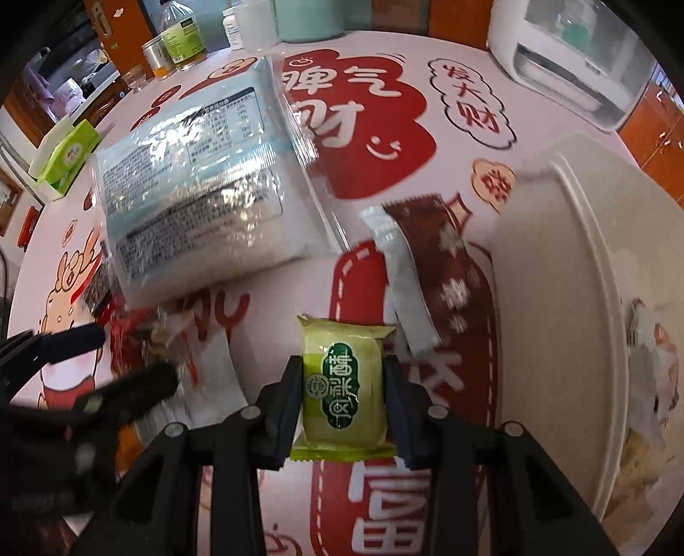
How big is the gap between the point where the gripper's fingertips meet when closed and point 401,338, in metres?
0.03

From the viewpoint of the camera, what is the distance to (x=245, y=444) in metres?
0.06

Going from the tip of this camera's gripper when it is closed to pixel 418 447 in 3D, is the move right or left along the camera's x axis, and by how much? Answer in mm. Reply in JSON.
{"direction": "right", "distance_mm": 21}

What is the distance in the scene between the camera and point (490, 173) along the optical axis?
0.16m

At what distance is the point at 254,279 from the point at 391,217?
3.30 inches

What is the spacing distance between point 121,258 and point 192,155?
0.255ft

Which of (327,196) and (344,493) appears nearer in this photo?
(344,493)

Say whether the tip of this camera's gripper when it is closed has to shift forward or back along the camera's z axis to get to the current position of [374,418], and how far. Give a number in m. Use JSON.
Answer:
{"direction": "back", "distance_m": 0.031}

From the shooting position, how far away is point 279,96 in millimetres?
96

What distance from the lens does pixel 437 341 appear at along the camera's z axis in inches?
4.73

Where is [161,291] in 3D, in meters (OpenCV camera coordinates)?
(-0.104, -0.002, 0.124)

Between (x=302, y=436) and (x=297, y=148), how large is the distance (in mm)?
130

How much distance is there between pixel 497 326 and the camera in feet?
0.42

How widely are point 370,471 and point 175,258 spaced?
0.15 metres

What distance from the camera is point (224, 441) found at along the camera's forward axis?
2.41 inches

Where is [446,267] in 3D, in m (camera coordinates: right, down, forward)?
(0.053, -0.014, 0.125)

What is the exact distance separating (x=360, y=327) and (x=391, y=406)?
38 millimetres

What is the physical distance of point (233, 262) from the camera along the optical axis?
0.407ft

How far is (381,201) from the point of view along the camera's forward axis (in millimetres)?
157

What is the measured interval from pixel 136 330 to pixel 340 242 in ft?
0.41

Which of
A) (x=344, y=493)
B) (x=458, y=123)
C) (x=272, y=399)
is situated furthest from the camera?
(x=458, y=123)

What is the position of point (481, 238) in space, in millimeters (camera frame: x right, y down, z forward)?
(87, -36, 146)

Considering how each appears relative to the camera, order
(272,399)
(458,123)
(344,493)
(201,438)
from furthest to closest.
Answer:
(458,123)
(344,493)
(272,399)
(201,438)

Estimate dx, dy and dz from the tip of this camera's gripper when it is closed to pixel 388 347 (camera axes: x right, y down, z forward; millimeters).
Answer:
(22, -10, 0)

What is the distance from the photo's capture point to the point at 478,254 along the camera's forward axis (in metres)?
0.14

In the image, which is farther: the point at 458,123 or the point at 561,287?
the point at 458,123

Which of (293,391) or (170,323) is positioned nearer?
(293,391)
